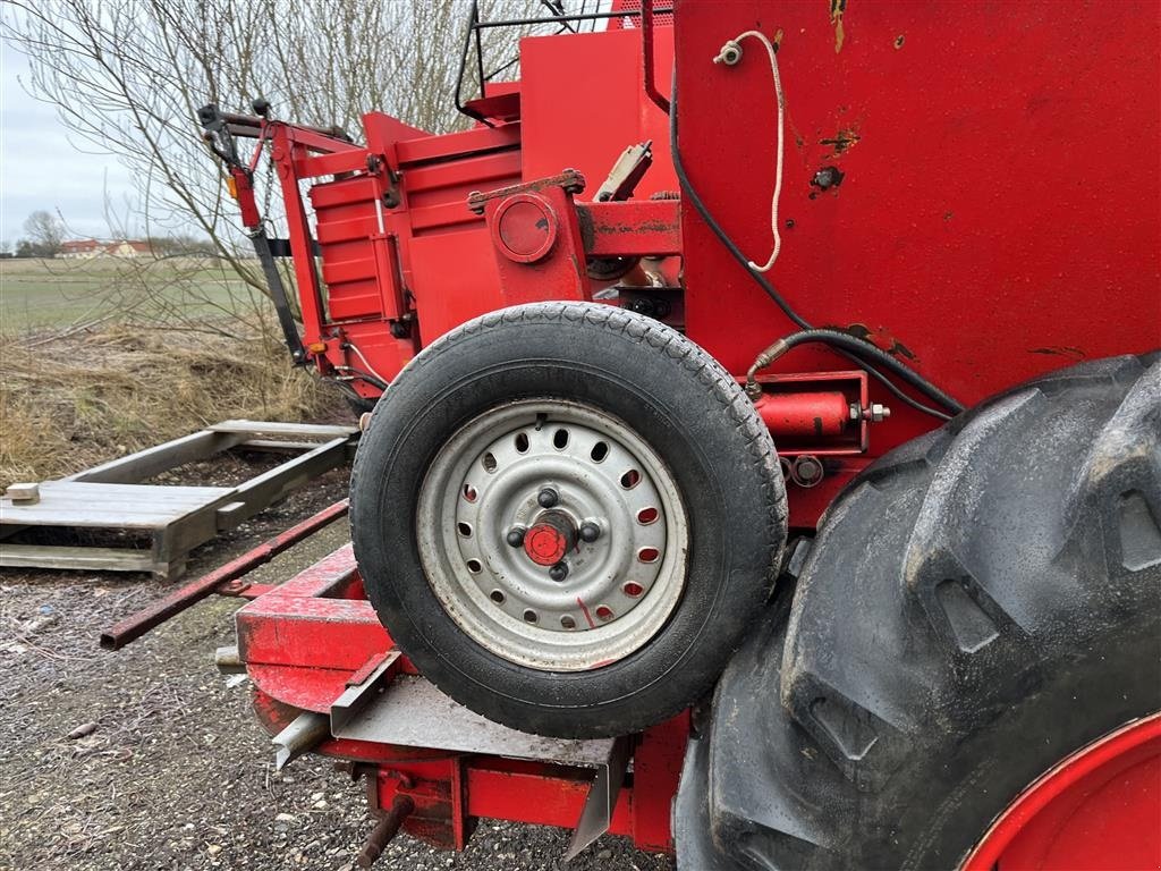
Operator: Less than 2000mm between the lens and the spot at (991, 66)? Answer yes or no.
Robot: yes
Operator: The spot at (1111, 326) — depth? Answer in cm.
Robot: 121.5cm
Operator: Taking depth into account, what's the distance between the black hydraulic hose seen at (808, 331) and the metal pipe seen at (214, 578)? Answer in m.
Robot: 1.374m
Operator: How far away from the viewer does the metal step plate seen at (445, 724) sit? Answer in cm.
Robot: 141.7cm
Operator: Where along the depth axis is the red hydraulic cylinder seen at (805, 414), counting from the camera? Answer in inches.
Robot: 51.0in
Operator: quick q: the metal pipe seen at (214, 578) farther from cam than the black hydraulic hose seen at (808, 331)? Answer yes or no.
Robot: yes
